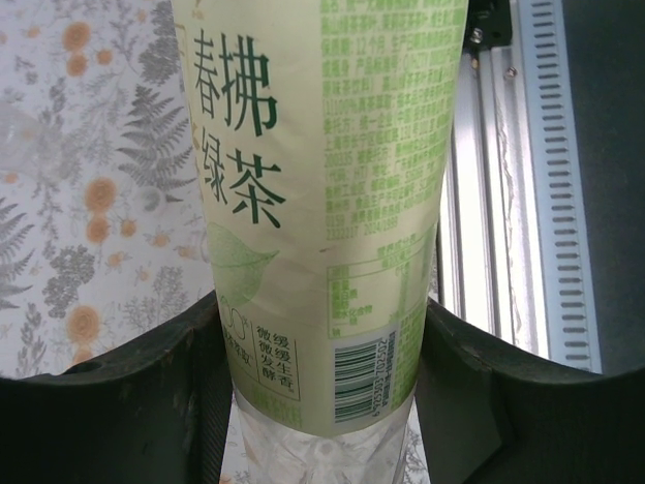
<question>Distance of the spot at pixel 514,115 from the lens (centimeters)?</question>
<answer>Its depth is about 39.4 cm.</answer>
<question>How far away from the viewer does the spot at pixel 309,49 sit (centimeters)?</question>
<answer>I'd estimate 6.0 cm.</answer>
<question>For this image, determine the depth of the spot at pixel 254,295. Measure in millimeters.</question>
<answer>It's 86 mm away.</answer>
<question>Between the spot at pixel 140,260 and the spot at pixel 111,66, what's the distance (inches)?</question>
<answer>About 9.7 in apart.</answer>
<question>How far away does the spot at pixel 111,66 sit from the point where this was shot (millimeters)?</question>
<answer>488 mm from the camera.</answer>
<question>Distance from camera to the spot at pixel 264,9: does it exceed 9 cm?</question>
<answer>No</answer>
